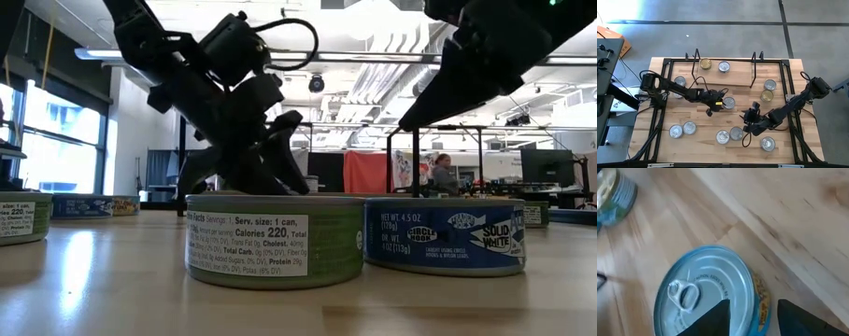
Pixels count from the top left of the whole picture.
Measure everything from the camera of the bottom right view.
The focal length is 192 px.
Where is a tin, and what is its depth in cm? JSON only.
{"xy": [703, 303], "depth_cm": 12.6}
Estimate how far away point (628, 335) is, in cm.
20.5
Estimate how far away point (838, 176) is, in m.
0.143
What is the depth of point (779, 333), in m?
0.131
